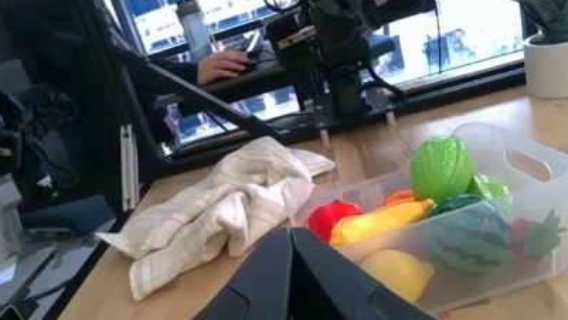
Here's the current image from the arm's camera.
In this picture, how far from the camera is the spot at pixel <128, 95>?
29.0 inches.

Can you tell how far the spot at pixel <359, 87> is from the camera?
29.6 inches or so.

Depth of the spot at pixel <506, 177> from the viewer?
I'd estimate 15.7 inches.

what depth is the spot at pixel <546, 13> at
About 24.4 inches from the camera.

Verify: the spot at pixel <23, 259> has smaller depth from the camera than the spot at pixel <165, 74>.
No

